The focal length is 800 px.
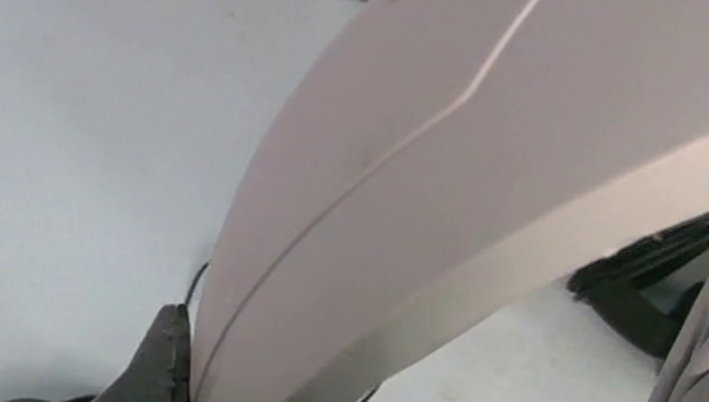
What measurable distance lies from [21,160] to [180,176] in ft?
0.369

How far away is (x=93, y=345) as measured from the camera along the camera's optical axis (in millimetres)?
480

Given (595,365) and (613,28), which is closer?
(613,28)

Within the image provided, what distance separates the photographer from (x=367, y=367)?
7.2cm

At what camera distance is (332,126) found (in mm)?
88

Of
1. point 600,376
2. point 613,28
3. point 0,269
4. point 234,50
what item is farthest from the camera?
point 0,269

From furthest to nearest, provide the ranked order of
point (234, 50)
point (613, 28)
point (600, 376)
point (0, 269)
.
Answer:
point (0, 269)
point (234, 50)
point (600, 376)
point (613, 28)

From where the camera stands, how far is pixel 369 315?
2.76 inches

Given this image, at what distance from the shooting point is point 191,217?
468mm

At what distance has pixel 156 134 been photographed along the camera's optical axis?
1.549 feet

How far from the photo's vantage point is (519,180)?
6.6 centimetres

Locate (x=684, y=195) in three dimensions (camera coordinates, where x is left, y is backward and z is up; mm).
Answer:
(-23, -61, 0)

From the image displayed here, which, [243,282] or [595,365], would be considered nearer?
[243,282]

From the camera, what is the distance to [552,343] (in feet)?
1.408

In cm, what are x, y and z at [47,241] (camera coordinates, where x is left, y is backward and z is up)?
(19.6, -48.6, -2.6)

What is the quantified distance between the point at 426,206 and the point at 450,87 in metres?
0.013

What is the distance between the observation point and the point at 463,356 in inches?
17.23

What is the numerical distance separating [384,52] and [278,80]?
0.375 m

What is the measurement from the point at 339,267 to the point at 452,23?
0.091 ft

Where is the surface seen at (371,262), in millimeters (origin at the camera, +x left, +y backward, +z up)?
(-1, -72, -6)

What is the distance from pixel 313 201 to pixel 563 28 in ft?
0.093

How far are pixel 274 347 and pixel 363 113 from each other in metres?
0.026

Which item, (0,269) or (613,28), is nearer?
(613,28)
